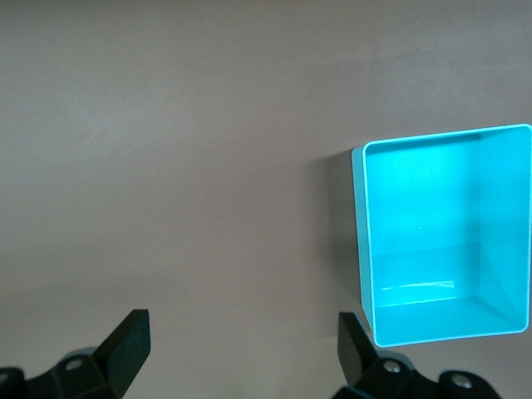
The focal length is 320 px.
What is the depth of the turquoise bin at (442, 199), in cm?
52.5
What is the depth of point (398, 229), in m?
0.575
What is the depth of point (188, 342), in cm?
61.2
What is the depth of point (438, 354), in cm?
61.9
